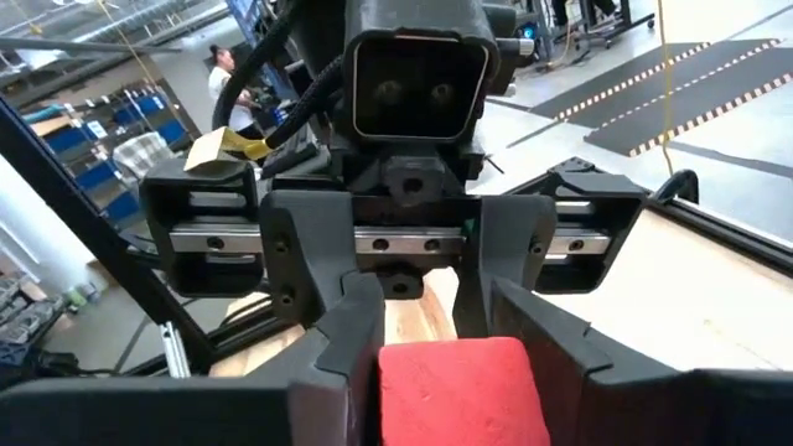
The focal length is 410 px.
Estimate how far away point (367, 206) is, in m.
0.156
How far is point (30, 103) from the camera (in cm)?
430.1
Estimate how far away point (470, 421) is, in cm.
7.4
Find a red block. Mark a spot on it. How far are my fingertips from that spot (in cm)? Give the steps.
Where the fingertips would meet: pixel (442, 295), depth ≈ 10.9 cm
Red block: pixel (459, 392), depth ≈ 7.6 cm
Forward = object depth - fingertip depth = 7.6 - 10.9 = -3.3 cm
Right of the fingertips ≈ 0.0 cm
Down from the fingertips ≈ 1.3 cm
Straight-line distance = √(forward² + right² + down²) = √((-3.3)² + 0.0² + 1.3²) = 3.5 cm
